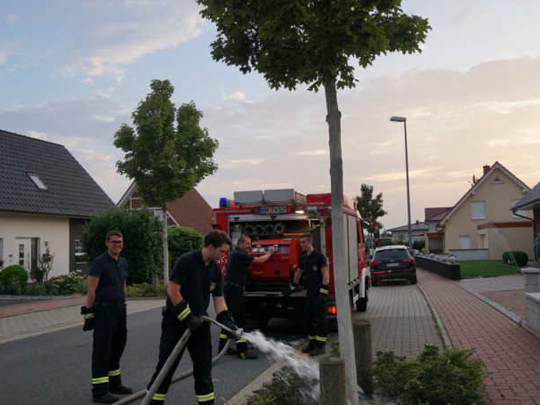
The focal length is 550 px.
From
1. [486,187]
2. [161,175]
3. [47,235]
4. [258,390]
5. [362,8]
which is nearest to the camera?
[362,8]

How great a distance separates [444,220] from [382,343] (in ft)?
144

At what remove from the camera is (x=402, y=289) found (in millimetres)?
20266

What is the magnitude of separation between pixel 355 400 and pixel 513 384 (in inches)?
96.0

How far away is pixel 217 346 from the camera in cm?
923

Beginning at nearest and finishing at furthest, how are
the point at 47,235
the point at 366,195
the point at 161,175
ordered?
1. the point at 161,175
2. the point at 47,235
3. the point at 366,195

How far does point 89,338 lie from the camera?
34.4ft

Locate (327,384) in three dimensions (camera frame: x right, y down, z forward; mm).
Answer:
(396, 1243, 3723)

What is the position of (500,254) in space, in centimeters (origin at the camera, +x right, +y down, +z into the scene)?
(1853, 416, 4412)

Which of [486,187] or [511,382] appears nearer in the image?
[511,382]

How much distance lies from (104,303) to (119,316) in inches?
9.9

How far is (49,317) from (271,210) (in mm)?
7504

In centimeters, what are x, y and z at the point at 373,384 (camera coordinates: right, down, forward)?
(112, 197, 589)

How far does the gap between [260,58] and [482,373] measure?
413cm

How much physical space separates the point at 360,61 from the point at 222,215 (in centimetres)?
613

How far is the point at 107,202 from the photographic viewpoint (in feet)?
96.6

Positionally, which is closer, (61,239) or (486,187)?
(61,239)

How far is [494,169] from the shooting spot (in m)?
48.0

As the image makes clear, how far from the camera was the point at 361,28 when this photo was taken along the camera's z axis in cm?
455

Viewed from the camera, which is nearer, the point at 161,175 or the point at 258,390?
the point at 258,390

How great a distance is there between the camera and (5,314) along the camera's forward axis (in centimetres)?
1453

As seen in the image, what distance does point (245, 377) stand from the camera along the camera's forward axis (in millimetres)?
7014

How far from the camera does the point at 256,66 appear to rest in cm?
522
